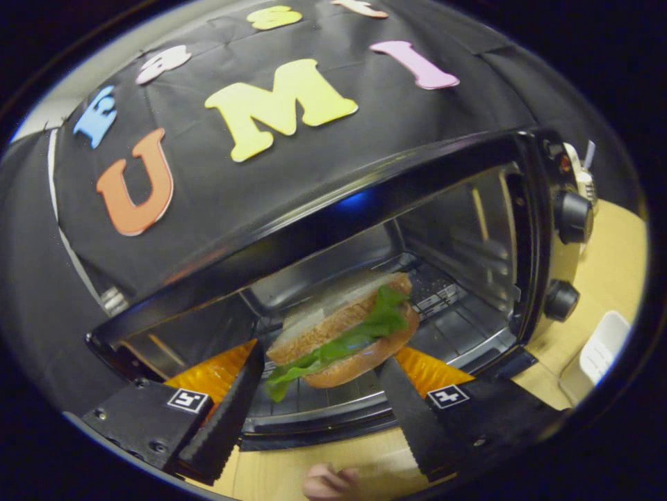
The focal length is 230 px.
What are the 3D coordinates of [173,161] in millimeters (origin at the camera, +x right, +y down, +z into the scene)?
(-406, -272, 423)

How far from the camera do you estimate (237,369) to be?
0.09m

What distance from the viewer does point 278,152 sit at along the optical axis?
1.518 ft

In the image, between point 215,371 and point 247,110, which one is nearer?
point 215,371

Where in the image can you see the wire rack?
(458, 328)

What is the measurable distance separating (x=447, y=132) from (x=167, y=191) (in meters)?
0.78

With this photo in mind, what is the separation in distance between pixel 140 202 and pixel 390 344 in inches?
26.40

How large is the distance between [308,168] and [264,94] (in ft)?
0.90

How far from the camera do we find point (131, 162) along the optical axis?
1.260 feet

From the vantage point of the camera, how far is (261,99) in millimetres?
423

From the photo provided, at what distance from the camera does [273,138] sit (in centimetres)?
45.6

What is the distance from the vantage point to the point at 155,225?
446 millimetres

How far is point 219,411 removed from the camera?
0.188 feet

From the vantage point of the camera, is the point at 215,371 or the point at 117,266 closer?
the point at 215,371

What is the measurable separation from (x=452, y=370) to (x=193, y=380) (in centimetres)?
13.2

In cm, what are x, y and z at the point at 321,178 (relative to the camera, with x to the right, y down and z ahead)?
(-2.5, -18.7, 48.6)

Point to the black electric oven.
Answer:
(339, 209)

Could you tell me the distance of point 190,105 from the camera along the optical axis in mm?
389
